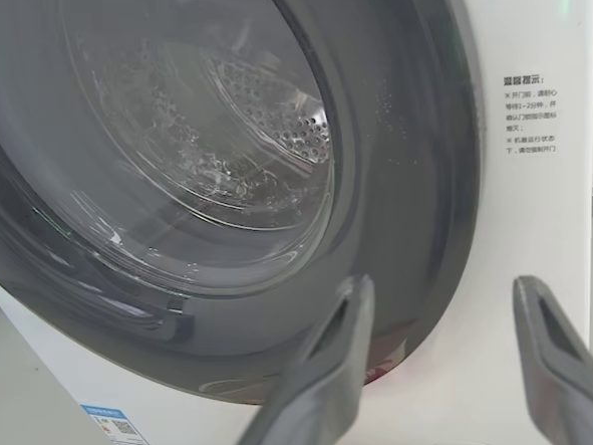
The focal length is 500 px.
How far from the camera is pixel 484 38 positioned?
250 mm

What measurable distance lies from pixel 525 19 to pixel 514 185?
8.9 centimetres

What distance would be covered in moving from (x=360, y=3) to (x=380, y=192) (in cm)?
9.4

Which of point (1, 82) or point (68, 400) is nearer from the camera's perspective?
point (1, 82)

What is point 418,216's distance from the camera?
0.27 meters

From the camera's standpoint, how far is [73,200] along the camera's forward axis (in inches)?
18.40

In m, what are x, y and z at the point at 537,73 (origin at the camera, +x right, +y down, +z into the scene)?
(0.123, -0.079, 0.244)

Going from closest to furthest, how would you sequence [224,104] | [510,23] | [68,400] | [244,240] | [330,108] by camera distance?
1. [510,23]
2. [330,108]
3. [224,104]
4. [244,240]
5. [68,400]

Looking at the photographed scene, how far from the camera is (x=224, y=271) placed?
439 mm

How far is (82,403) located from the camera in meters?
0.61

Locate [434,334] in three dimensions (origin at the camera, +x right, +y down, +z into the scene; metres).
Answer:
(0.102, 0.083, 0.355)

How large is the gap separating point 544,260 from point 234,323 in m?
0.24

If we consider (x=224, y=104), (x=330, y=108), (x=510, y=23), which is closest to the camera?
(x=510, y=23)

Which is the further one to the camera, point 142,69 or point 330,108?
point 142,69

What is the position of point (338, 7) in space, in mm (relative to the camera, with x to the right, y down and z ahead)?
(21, -100, 245)

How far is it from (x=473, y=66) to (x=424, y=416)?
296 millimetres

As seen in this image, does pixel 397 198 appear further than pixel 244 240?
No

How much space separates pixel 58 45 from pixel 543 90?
341 mm

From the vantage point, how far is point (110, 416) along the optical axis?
603 millimetres

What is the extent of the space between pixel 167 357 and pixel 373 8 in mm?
324

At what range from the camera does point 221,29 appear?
34.6 cm

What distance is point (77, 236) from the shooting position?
0.47 meters

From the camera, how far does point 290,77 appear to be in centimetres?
33.8
